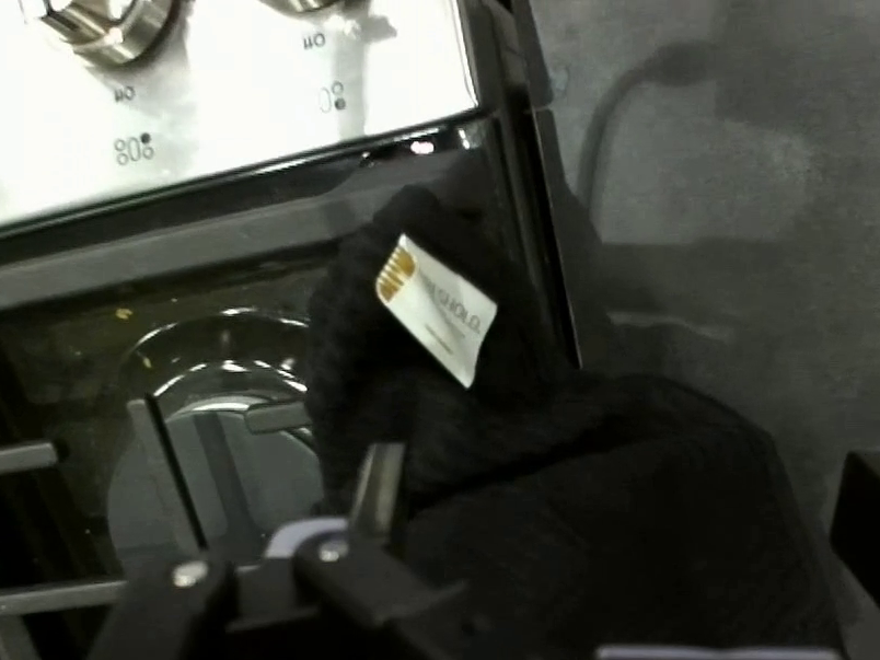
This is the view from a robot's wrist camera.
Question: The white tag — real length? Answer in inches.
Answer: I'd say 1.5 inches.

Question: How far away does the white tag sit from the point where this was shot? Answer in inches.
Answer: Roughly 9.0 inches from the viewpoint.

